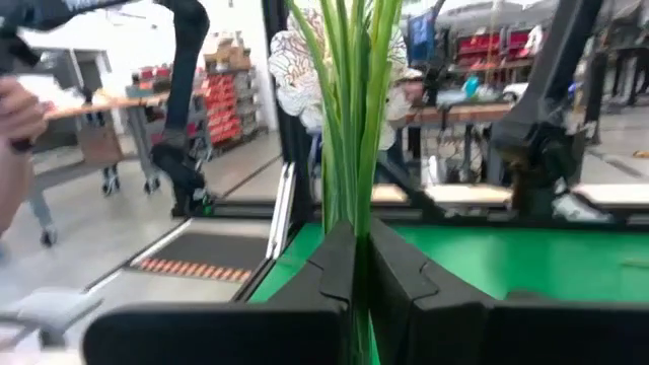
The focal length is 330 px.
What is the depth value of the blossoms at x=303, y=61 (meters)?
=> I'd say 0.121m.
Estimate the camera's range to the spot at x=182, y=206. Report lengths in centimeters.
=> Somewhere near 62.8cm.
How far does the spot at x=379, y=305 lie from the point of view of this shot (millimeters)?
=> It's 84mm away.
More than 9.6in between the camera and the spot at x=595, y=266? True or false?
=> true
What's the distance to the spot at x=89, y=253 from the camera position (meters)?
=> I'd say 2.330m.
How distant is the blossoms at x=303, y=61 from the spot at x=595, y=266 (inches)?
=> Looks like 16.9in.
